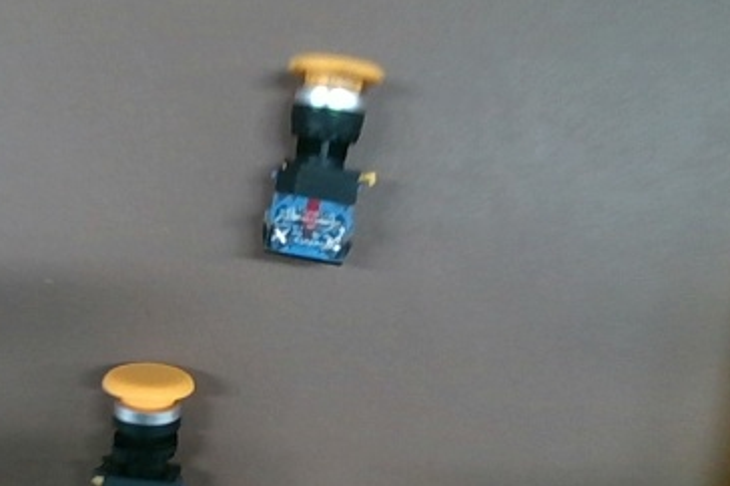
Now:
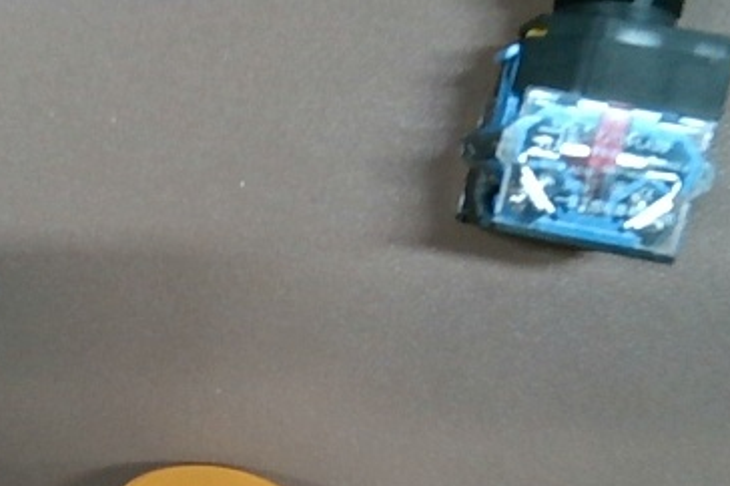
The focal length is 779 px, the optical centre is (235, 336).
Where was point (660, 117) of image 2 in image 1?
[331, 203]
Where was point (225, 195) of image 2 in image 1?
[158, 235]
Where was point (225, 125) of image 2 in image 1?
[157, 202]
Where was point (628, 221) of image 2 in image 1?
[321, 248]
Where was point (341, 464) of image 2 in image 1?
[216, 362]
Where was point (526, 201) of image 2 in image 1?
[277, 239]
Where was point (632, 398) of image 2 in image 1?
[354, 329]
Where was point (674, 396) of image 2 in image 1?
[374, 328]
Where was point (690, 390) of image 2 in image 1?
[381, 325]
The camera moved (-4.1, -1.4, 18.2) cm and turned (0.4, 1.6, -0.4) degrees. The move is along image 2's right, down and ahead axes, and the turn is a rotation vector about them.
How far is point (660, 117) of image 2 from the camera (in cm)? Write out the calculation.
Match in image 1: (331, 203)
Lens distortion: small
Without the rotation = (331, 203) rotated by (-0.4, -1.6, 0.4) degrees = (310, 210)
Parallax in x = 310 - 660 = -350 px
Pixels from centre = 310 - 235 = 75 px
Depth = (focal length * move right - pixels from centre * move ahead) / parallax = (779 * (-4.1) - 75 * 18.2) / (-350) = (-3193.9 - 1365) / (-350) = -4558.9 / (-350) = 13.0 cm
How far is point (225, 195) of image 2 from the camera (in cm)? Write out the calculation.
Match in image 1: (158, 235)
Lens distortion: small
Without the rotation = (158, 235) rotated by (-0.4, -1.6, 0.4) degrees = (137, 240)
Parallax in x = 137 - 225 = -88 px
Pixels from centre = 137 - 235 = -98 px
Depth = (focal length * move right - pixels from centre * move ahead) / parallax = (779 * (-4.1) - (-98) * 18.2) / (-88) = (-3193.9 - (-1783.6)) / (-88) = -1410.3 / (-88) = 16.0 cm
